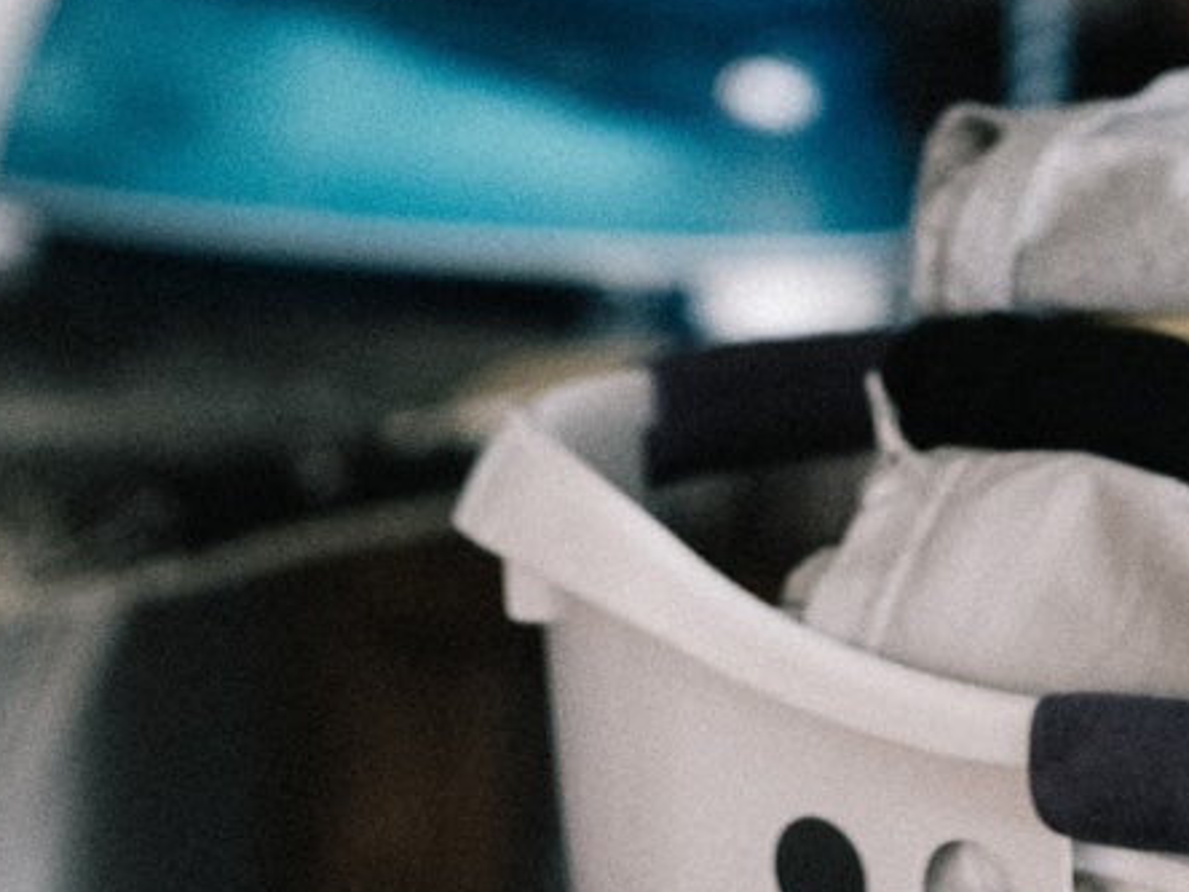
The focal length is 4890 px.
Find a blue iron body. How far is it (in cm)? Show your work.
Pixel: (461, 92)
Opposite edges: (36, 44), (909, 145)
Span in the image = sqrt((909 - 36)^2 + (145 - 44)^2) = 879 px
Real span ≈ 29.9 cm
Depth = focal length * real span / span in the image = 4890 * 29.9 / 879 = 166.3 cm
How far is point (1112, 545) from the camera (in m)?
1.12
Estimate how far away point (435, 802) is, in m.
1.94
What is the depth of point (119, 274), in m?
1.68
